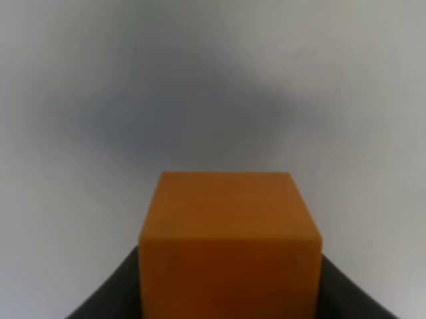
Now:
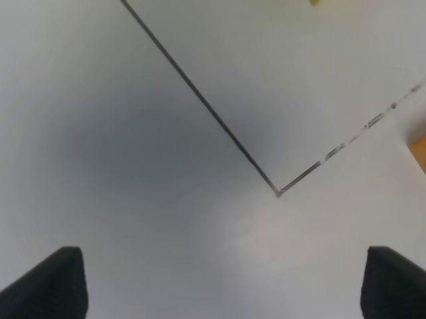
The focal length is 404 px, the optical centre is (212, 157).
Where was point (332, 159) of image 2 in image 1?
out of view
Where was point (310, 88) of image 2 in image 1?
out of view
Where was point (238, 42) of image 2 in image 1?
out of view
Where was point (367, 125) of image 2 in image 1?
out of view
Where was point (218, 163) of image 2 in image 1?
out of view
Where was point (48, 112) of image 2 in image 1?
out of view
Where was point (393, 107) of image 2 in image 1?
out of view
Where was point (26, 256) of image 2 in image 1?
out of view
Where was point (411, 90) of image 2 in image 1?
out of view
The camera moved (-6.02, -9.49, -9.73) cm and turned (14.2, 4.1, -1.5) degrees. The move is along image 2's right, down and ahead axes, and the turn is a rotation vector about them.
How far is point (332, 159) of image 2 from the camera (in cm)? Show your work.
Same point in image 1: out of view, so can't triangulate
Depth by eye ≈ 29.0 cm
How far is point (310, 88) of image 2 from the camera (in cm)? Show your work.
Same point in image 1: out of view, so can't triangulate
Depth by eye ≈ 28.8 cm
